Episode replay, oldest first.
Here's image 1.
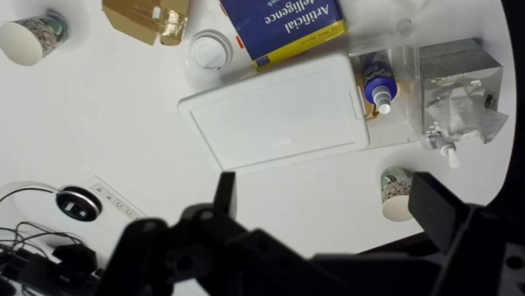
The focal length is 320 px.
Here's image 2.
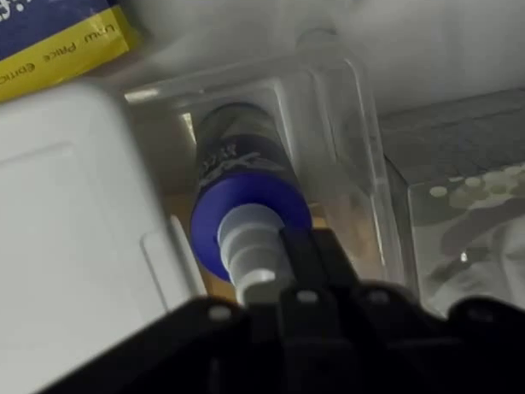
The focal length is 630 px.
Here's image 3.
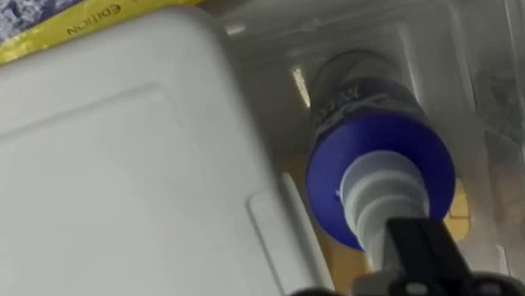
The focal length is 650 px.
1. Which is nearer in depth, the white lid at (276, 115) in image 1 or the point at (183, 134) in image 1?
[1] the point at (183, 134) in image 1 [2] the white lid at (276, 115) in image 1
[2] the white lid at (276, 115) in image 1
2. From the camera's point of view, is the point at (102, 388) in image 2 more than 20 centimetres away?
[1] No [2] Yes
[1] No
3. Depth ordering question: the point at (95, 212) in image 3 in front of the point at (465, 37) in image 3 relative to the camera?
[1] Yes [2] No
[1] Yes
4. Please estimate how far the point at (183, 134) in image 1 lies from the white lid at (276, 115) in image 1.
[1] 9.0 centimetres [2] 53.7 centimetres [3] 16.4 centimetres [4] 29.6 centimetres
[4] 29.6 centimetres
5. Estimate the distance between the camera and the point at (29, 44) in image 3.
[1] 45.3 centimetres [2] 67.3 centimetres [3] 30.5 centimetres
[3] 30.5 centimetres
